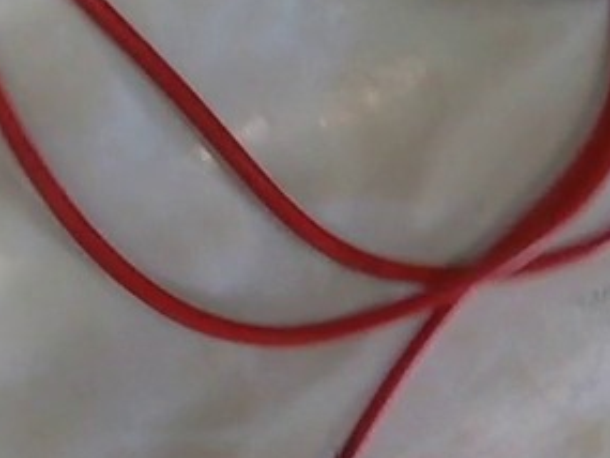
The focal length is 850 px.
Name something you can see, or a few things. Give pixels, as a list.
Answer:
- red cable [454,287]

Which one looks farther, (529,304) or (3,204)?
(529,304)

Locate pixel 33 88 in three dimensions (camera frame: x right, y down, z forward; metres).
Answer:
(-0.038, -0.020, 0.118)

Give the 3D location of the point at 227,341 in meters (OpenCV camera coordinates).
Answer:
(-0.012, 0.017, 0.126)

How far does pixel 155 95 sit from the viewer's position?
0.401 feet

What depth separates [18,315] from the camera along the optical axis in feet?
0.387

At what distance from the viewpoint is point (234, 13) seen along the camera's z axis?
125mm

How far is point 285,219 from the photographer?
0.124 meters

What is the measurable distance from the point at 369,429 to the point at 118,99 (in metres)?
0.063

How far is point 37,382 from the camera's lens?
4.68 inches

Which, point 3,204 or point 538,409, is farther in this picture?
point 538,409

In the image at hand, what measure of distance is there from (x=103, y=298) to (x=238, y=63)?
4.0 centimetres

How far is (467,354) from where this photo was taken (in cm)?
13.6

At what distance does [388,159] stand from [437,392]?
38 millimetres

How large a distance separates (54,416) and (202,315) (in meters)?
0.026

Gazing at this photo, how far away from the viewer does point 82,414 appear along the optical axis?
0.121 m

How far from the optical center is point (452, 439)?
0.444 ft
